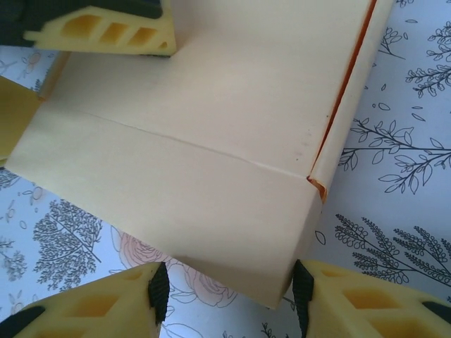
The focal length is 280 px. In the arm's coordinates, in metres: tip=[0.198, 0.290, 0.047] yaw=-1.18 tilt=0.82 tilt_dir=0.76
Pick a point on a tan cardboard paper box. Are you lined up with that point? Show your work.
Tan cardboard paper box: pixel (193, 149)
Going straight down, the gripper lands at: (231, 273)
Gap right in the image ≈ -0.012 m
Gap up in the image ≈ 0.045 m
Image right, in the arm's axes = (cos(yaw), sin(yaw)) = (cos(-1.18), sin(-1.18)) = (0.381, -0.925)
Image up, in the arm's axes = (-sin(yaw), cos(yaw)) = (0.925, 0.381)
Move = gap right · image right + gap up · image up = -0.012 · (0.381, -0.925) + 0.045 · (0.925, 0.381) = (0.037, 0.028) m
New position = tip + move = (0.198, 0.290) + (0.037, 0.028) = (0.235, 0.318) m
Length of the move = √(0.037² + 0.028²) = 0.046 m
Lined up (within 0.02 m)? 0.046 ≥ 0.02, so no
